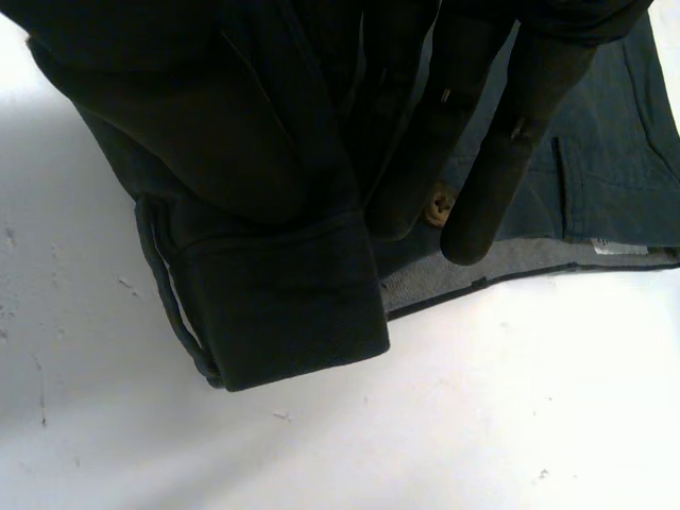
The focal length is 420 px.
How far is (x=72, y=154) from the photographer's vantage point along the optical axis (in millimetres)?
123

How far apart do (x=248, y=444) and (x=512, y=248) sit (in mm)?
157

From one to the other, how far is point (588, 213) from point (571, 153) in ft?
0.124

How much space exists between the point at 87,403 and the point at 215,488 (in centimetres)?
4.4

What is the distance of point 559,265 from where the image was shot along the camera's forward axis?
23.1cm

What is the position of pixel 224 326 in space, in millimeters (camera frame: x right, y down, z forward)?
(-29, 19, 107)

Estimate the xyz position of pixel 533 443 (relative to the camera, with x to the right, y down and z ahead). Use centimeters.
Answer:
(9.2, 9.0, 19.4)

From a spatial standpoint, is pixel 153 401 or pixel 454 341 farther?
pixel 454 341

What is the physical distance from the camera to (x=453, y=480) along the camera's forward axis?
16.7cm

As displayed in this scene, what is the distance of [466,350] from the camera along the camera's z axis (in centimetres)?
18.5

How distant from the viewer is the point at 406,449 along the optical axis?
6.27 inches

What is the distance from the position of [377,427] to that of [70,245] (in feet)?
0.390

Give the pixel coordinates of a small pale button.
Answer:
[438,205]

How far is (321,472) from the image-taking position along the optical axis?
0.141 meters

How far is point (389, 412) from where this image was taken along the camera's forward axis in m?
0.159

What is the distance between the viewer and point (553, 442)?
201 millimetres

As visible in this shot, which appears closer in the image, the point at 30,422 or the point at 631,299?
the point at 30,422

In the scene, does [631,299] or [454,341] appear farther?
[631,299]
